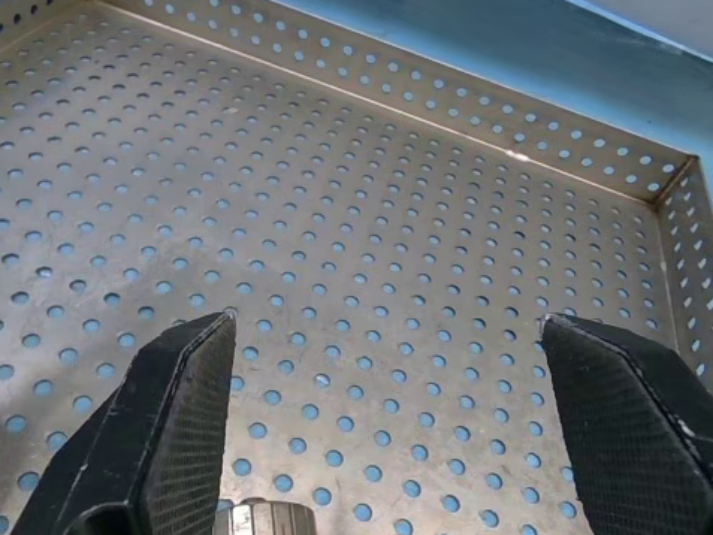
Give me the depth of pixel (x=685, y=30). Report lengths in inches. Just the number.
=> 23.1
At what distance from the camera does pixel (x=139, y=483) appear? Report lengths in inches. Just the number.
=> 2.3
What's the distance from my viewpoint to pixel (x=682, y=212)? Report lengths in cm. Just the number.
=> 35.6
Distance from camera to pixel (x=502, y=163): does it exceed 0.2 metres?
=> yes
